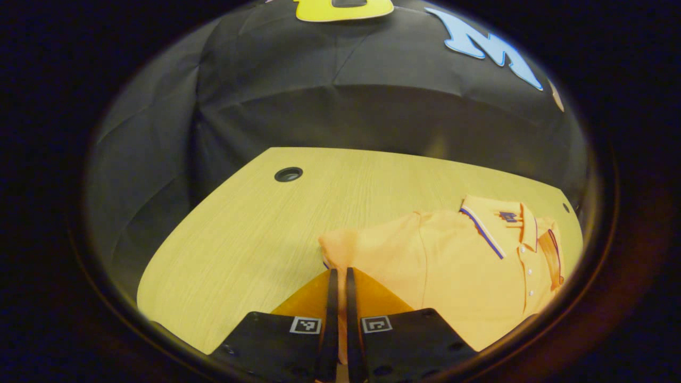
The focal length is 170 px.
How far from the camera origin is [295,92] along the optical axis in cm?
35.6

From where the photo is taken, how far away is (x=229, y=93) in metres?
0.39

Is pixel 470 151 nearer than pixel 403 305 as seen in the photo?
No

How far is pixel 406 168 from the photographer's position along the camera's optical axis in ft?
1.03

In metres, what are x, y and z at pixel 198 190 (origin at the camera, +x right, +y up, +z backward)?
(-0.673, 0.031, -0.599)

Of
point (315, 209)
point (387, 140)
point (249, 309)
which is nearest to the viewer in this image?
point (249, 309)

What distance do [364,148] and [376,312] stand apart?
0.40 metres

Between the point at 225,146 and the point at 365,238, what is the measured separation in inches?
24.99

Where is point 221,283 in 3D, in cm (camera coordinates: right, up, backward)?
(-12.4, -10.3, -12.1)

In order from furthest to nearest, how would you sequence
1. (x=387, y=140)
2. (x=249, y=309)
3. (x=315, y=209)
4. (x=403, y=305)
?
(x=387, y=140) > (x=315, y=209) > (x=249, y=309) > (x=403, y=305)

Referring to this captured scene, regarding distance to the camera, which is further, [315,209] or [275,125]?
[275,125]

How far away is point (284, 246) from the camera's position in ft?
0.56

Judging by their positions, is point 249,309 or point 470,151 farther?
point 470,151

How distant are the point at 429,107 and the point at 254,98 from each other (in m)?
0.48

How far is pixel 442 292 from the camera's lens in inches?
4.65

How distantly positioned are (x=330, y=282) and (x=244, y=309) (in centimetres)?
9.1

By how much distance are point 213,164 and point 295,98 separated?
0.51 metres

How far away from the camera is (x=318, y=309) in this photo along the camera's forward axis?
0.08 meters

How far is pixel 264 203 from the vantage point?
23.7 cm

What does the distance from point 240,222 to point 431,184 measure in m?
0.31

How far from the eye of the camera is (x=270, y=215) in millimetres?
214

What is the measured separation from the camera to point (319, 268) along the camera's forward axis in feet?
0.49

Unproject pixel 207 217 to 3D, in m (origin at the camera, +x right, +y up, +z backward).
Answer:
(-0.210, -0.037, -0.207)
